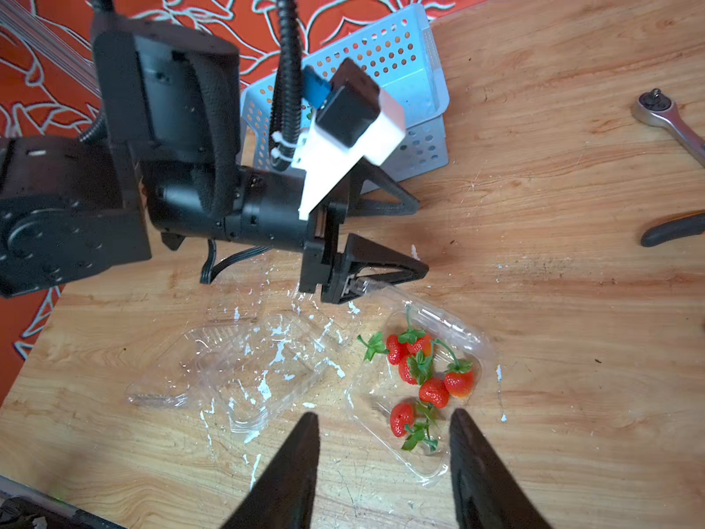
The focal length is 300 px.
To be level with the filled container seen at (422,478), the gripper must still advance 0.084 metres.
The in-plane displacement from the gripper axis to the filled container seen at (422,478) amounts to 0.029 metres to the right and 0.178 metres down.
